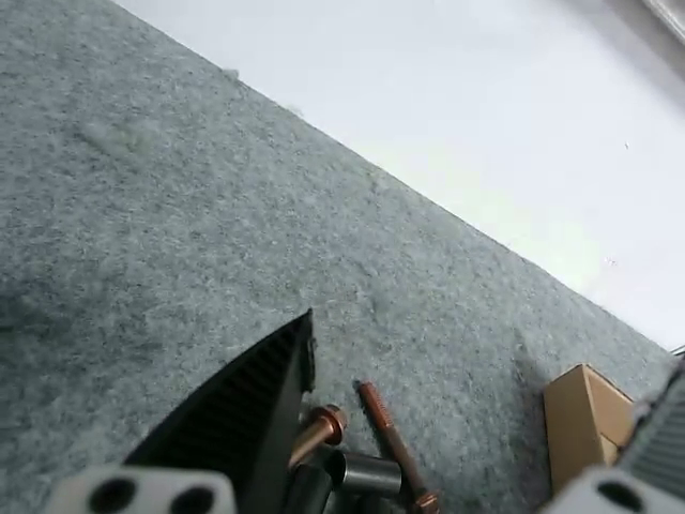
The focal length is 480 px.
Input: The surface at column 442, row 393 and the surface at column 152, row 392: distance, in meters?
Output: around 0.184m
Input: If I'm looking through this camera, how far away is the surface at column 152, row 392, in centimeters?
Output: around 20.0cm
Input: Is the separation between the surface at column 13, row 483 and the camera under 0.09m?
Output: no
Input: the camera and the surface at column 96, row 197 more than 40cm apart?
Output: no
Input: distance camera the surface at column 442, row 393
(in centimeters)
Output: around 31.1cm
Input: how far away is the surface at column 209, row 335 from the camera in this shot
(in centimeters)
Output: around 23.4cm
